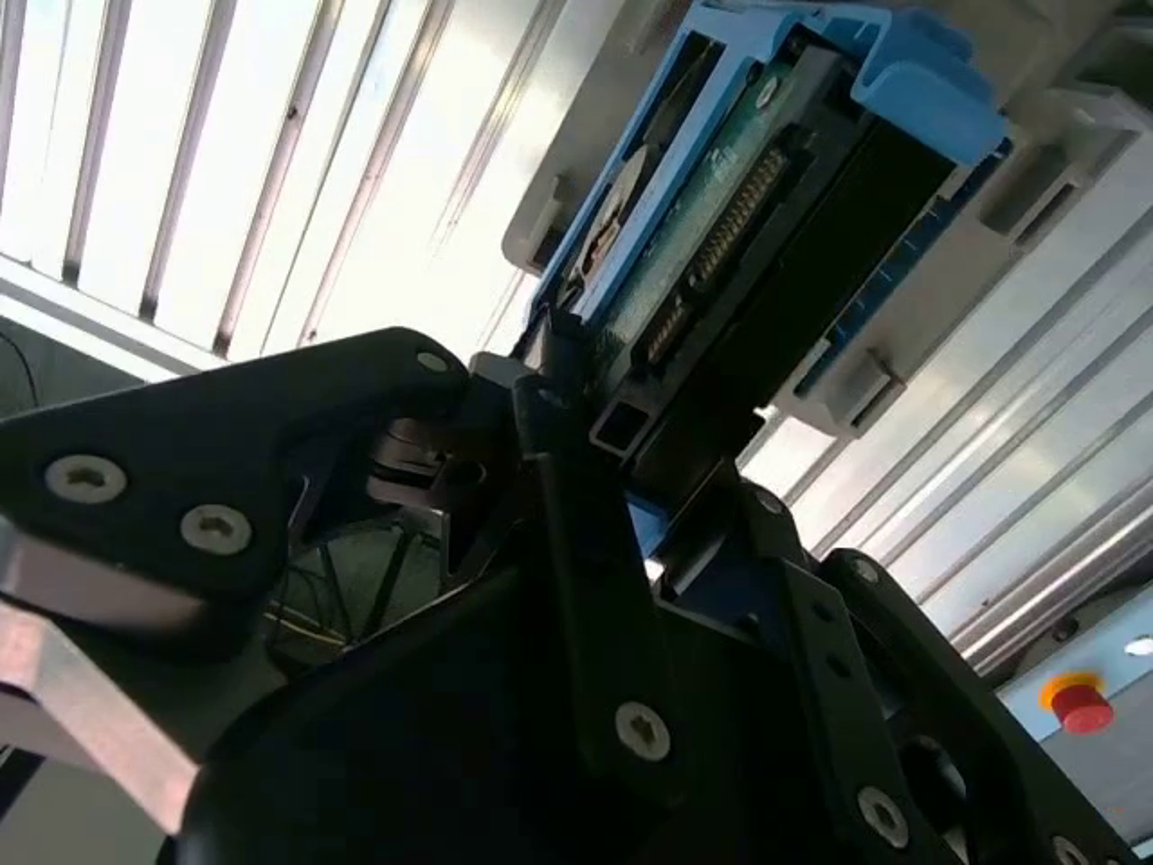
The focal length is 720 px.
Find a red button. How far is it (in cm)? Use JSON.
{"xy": [1083, 710], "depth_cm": 41.2}
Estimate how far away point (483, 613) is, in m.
0.08
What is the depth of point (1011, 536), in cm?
42.2
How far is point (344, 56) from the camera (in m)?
0.31
